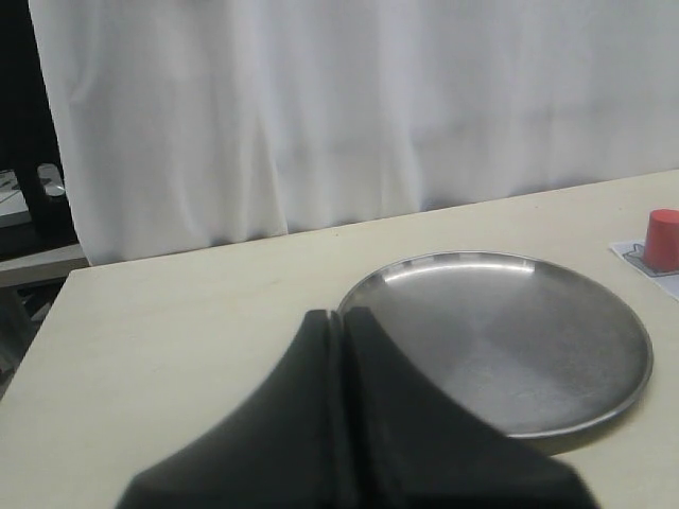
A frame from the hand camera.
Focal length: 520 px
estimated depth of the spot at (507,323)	46.1 centimeters
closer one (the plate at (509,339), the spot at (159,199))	the plate at (509,339)
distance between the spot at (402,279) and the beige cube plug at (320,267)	not in the image
